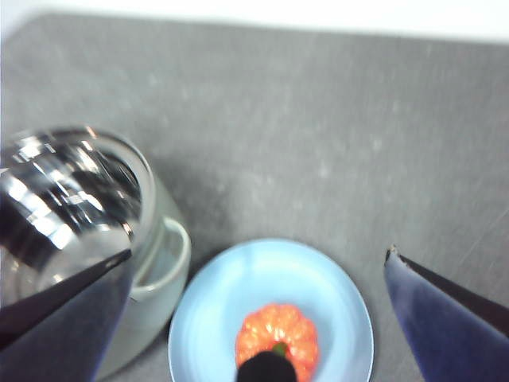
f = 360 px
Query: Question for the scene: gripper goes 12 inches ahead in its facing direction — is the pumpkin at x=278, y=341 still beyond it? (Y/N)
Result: N
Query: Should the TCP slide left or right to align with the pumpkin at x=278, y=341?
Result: right
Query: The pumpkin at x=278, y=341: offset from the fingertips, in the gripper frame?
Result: right: 0.6 inches, down: 6.5 inches, forward: 5.1 inches
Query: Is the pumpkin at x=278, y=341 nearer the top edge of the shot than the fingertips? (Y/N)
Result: N
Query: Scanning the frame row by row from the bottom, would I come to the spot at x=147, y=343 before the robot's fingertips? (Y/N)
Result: Y
